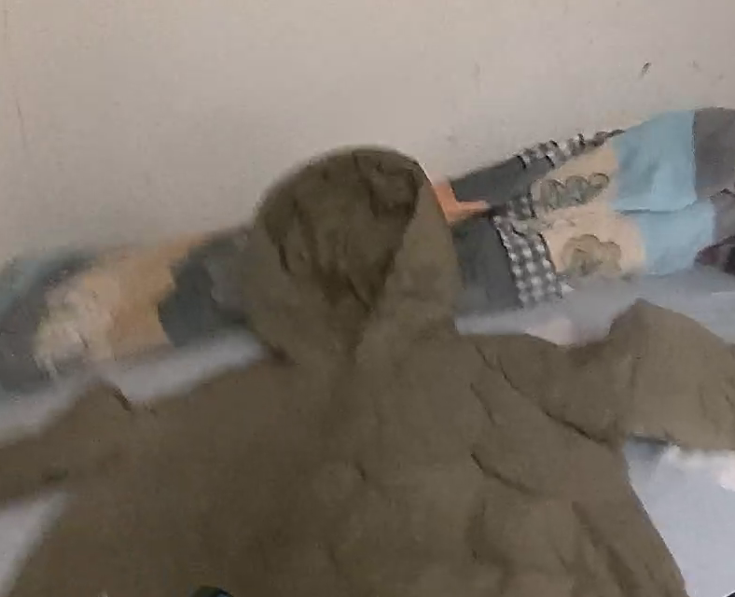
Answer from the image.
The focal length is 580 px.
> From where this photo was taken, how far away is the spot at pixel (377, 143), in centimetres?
about 123.8 cm
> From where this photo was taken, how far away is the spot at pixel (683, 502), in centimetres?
about 34.7 cm
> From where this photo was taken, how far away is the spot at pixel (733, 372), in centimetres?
about 45.2 cm
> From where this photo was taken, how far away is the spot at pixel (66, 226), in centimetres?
about 138.2 cm
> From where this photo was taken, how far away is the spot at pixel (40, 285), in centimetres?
about 108.4 cm
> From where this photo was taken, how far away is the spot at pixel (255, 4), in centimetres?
about 117.3 cm
